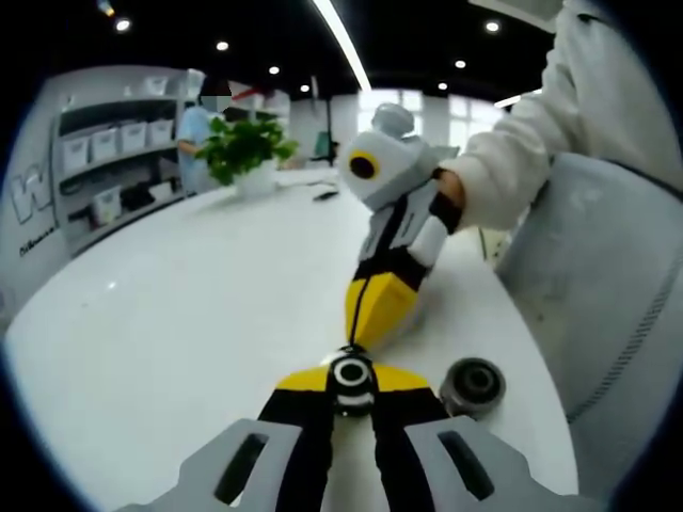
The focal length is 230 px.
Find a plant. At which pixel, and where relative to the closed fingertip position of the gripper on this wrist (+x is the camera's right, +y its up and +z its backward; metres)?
(245,148), offset (-0.319, 0.409, -0.481)

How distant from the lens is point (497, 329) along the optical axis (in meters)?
0.163

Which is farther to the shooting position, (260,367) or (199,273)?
(199,273)

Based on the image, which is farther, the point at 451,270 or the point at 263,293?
the point at 451,270

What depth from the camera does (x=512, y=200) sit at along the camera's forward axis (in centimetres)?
19.5

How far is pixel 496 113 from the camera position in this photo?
3.455 meters

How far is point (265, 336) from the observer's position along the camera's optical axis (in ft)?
0.554

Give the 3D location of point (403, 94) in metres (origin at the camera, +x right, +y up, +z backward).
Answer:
(1.237, 3.628, -3.856)

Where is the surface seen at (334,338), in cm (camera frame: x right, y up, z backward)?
(-1.0, -6.0, -16.9)

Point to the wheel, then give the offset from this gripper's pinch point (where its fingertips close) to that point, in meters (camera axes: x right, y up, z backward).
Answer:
(351, 379), offset (-0.001, -0.007, 0.001)

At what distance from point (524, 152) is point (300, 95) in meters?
5.410

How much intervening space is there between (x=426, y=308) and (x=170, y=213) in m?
0.937

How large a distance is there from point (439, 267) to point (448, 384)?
0.179m

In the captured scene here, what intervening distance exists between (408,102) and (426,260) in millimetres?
5255

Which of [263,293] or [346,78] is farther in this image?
[346,78]

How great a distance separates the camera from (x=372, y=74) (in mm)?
3453

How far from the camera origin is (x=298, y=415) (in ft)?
0.205

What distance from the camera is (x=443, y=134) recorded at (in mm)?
3991

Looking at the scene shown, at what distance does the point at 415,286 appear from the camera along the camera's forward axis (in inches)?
5.42
